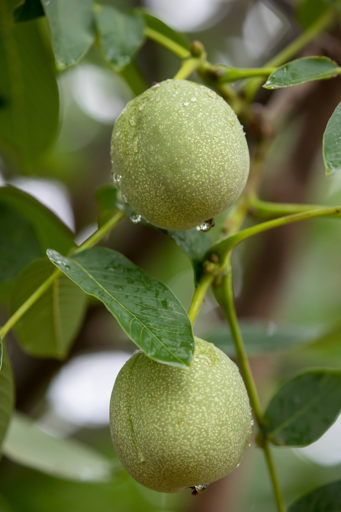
Measure the width of the speckled green husk seen at (180, 419) from the image. [cm] No need to be exact. Digits only.

4

